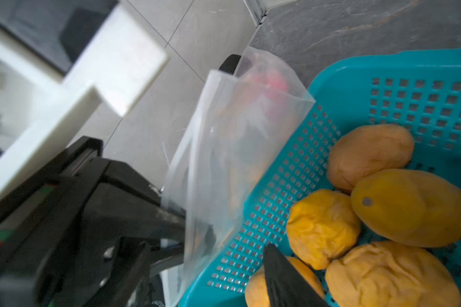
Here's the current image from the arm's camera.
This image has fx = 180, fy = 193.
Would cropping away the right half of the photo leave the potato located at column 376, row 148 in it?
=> no
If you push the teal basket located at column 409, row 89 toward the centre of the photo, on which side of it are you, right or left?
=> right
